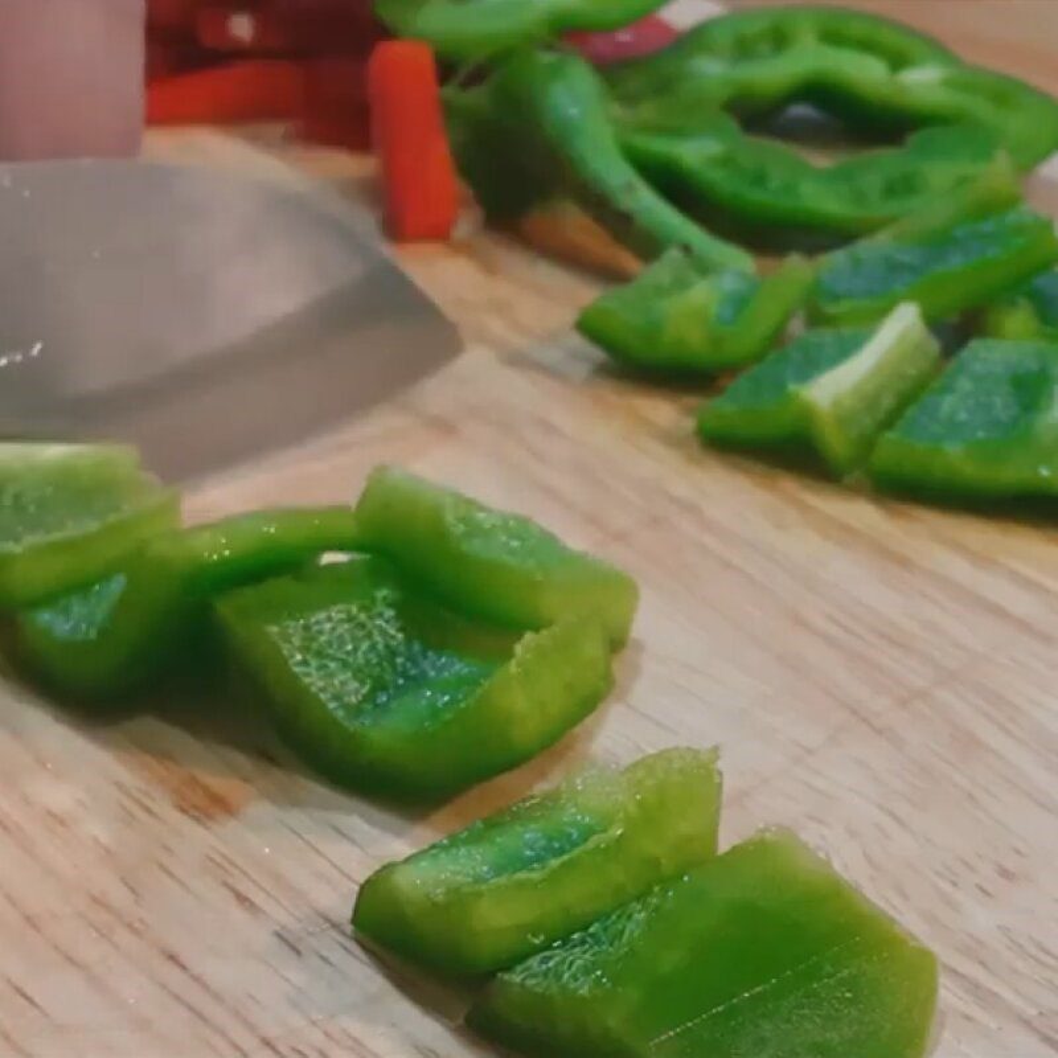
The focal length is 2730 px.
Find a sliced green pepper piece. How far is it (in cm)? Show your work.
Location: (407, 680)
Endpoints: (230, 646), (587, 714)
Size in the image = √((587 − 230)² + (714 − 646)²) = 363 px
True size ≈ 3.2 cm
Distance = focal length × true size ÷ size in the image = 2730 × 3.2 ÷ 363 = 24.1 cm
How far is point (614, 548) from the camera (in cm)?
27.3
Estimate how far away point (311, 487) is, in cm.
28.0
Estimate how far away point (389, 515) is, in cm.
24.9
